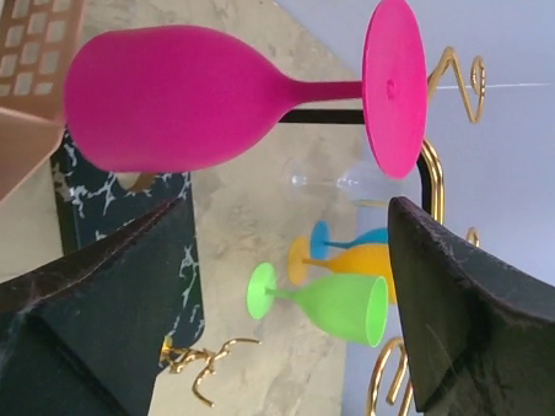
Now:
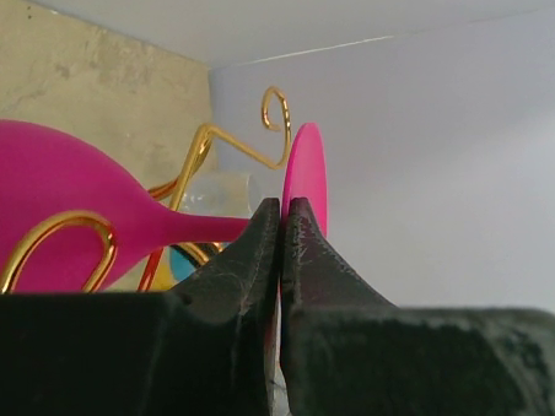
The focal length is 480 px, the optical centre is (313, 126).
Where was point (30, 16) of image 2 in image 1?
[261, 2]
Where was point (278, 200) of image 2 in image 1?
on the gripper
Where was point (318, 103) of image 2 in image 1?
[464, 136]
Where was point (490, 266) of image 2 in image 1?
out of view
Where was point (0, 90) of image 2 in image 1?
hidden
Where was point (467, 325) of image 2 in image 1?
on the gripper
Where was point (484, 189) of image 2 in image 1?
out of view
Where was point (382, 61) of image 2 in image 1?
[535, 106]
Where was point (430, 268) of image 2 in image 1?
hidden
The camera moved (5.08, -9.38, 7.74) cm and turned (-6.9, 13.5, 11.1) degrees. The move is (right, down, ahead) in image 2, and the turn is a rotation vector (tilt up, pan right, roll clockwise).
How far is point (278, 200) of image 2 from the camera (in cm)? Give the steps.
Match in image 1: it moves with the camera, so can't triangulate
Estimated depth: about 14.0 cm
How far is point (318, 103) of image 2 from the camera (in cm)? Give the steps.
Match in image 1: (464, 136)
Lens distortion: small
With the camera's turn undone = (464, 136) rotated by (6.9, -13.5, -11.1) degrees = (341, 61)
Disparity in y = 61 - 103 = -42 px
Pixels from centre = 61 - 126 = -65 px
Depth = (focal length * move down - pixels from centre * move ahead) / disparity = (480 * (-9.38) - (-65) * 7.74) / (-42) = (-4502.4 - (-503.1)) / (-42) = -3999.3 / (-42) = 95.2 cm
